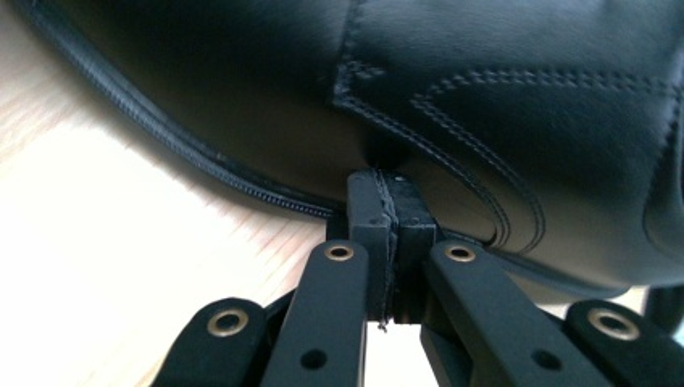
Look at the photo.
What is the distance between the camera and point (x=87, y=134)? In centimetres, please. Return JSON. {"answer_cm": 11.1}
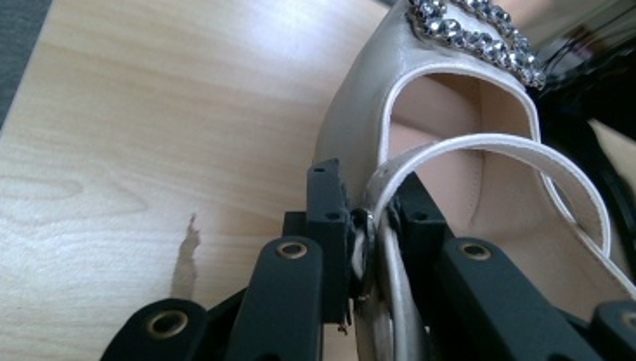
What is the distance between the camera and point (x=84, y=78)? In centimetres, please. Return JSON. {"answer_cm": 16.4}
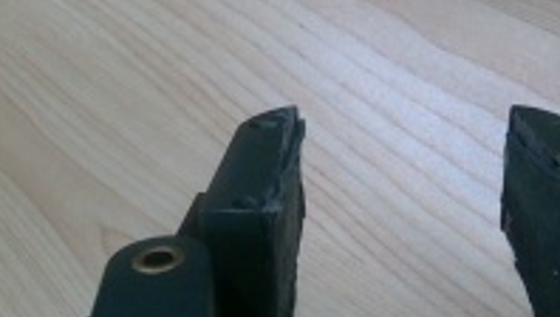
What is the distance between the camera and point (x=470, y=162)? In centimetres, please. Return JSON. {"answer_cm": 16.8}
